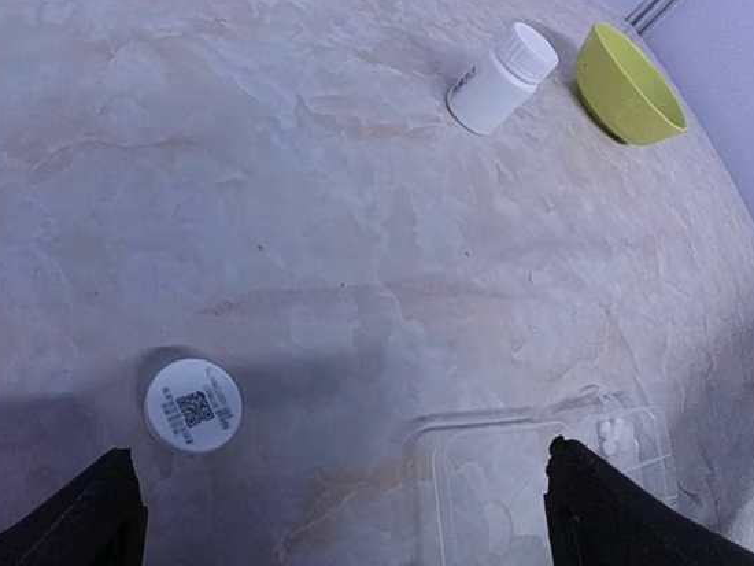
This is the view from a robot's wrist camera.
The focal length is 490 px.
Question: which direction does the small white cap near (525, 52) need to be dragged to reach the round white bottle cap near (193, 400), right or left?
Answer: Left.

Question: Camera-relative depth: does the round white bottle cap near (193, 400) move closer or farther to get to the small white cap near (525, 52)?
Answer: Farther.

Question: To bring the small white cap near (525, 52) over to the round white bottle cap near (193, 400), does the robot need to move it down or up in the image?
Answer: Down.

